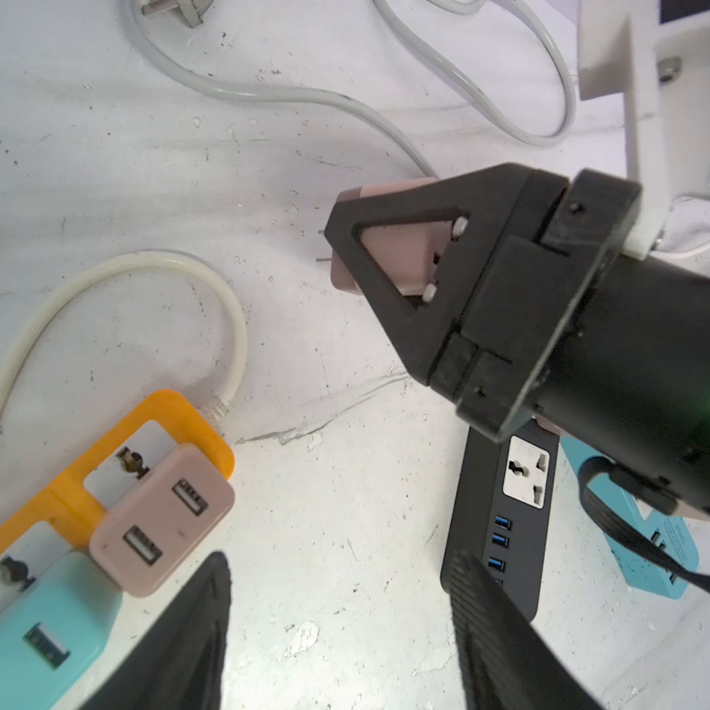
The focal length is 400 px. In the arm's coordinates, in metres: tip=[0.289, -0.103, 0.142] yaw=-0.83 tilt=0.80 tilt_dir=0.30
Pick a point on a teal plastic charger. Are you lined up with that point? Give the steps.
Teal plastic charger: pixel (35, 639)
Where the gripper would land if lowered vertically: (244, 513)
Gap right in the picture ≈ -0.069 m
Gap up in the picture ≈ -0.018 m
Picture right, in the arm's axes = (cos(yaw), sin(yaw)) = (cos(-0.83), sin(-0.83)) = (0.675, -0.738)
Picture up, in the arm's axes = (-sin(yaw), cos(yaw)) = (0.738, 0.675)
Move = gap right * picture right + gap up * picture up = -0.069 * (0.675, -0.738) + (-0.018) * (0.738, 0.675) = (-0.060, 0.039) m
New position = tip + move = (0.289, -0.103) + (-0.060, 0.039) = (0.229, -0.064) m
Length of the move = sqrt((-0.060)^2 + 0.039^2) = 0.072 m
Lined up (within 0.02 m)? 0.072 >= 0.02, so no
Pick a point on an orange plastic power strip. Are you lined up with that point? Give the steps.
Orange plastic power strip: pixel (169, 418)
Where the gripper would land if lowered vertically: (244, 513)
Gap right in the picture ≈ -0.040 m
Gap up in the picture ≈ 0.042 m
Picture right, in the arm's axes = (cos(yaw), sin(yaw)) = (cos(-0.83), sin(-0.83)) = (0.675, -0.738)
Picture up, in the arm's axes = (-sin(yaw), cos(yaw)) = (0.738, 0.675)
Move = gap right * picture right + gap up * picture up = -0.040 * (0.675, -0.738) + 0.042 * (0.738, 0.675) = (0.004, 0.058) m
New position = tip + move = (0.289, -0.103) + (0.004, 0.058) = (0.293, -0.045) m
Length of the move = sqrt(0.004^2 + 0.058^2) = 0.058 m
Lined up (within 0.02 m)? 0.058 >= 0.02, so no
